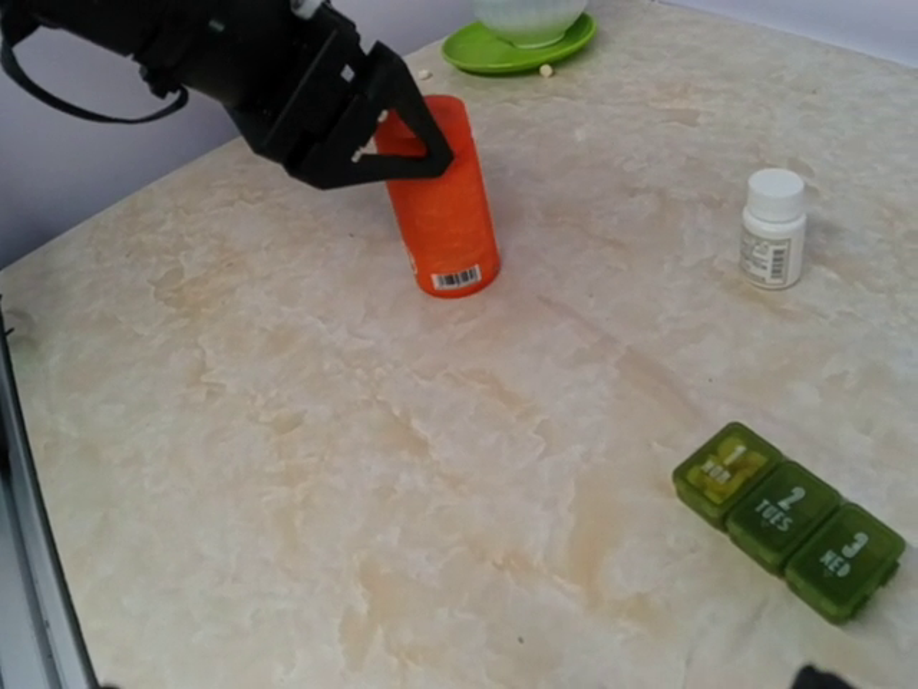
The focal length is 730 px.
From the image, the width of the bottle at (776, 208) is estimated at 0.03 m.
